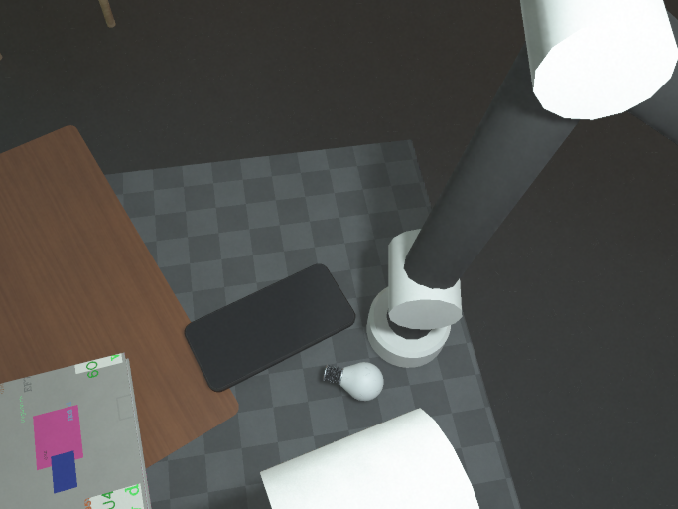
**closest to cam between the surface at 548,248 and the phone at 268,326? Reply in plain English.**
Should be the phone at 268,326.

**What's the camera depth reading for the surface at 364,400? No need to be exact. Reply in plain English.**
That's 574mm.

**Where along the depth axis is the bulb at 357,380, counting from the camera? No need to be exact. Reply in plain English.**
Maybe 567mm.

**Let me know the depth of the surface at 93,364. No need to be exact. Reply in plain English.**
About 579mm from the camera.

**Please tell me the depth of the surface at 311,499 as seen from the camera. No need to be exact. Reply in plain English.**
I'd estimate 331mm.

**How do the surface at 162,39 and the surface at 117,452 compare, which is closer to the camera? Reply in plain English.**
The surface at 117,452, I think.

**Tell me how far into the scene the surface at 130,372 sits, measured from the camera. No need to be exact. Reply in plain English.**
The camera is 593mm from the surface at 130,372.

